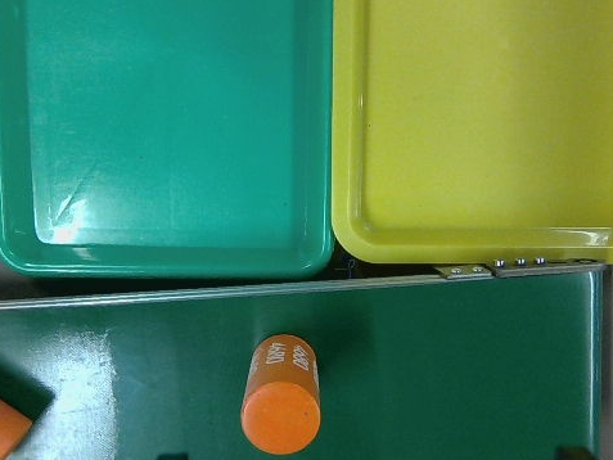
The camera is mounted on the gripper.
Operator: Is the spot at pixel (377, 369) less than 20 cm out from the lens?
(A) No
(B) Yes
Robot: A
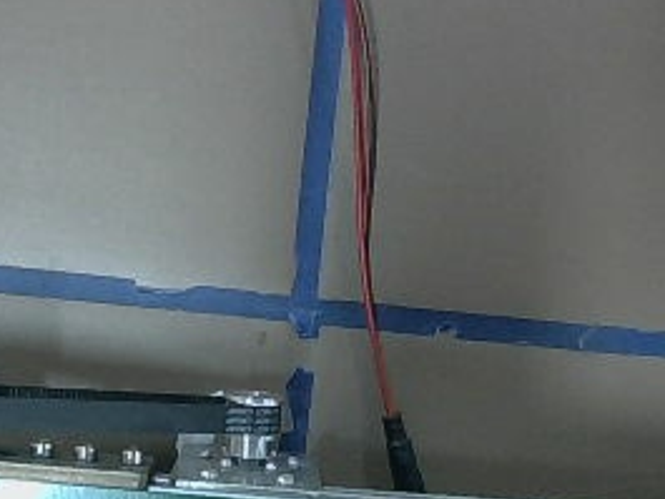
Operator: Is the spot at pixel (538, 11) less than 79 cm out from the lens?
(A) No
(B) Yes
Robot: B
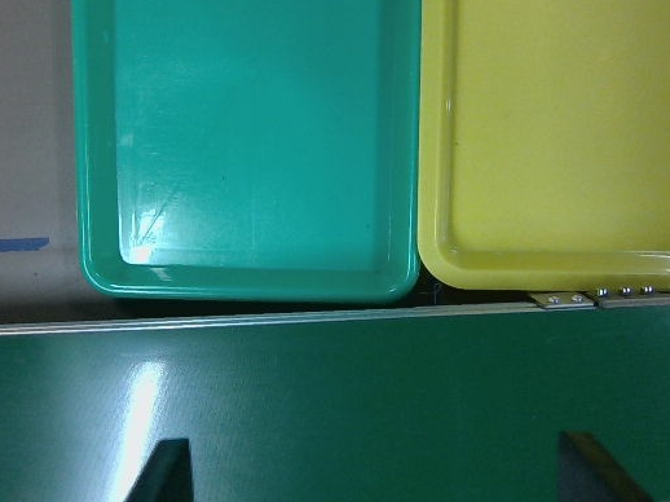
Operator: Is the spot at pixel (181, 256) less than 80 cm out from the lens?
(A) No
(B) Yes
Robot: B
